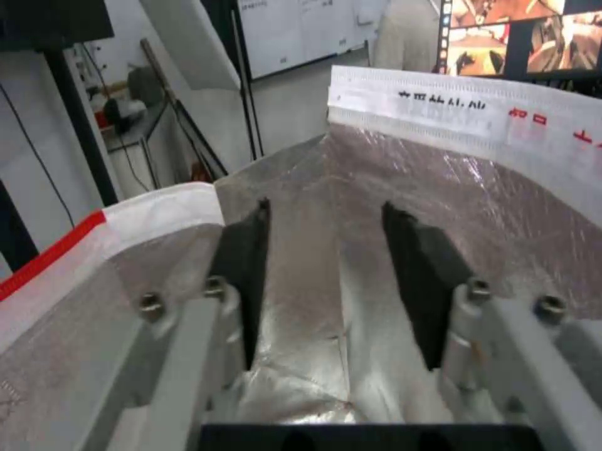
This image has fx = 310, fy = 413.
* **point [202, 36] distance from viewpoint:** 134.0 cm
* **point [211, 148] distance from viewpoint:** 256.5 cm
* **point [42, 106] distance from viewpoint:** 95.8 cm
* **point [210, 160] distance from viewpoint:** 271.5 cm
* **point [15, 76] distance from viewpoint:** 86.2 cm
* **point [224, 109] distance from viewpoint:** 267.5 cm
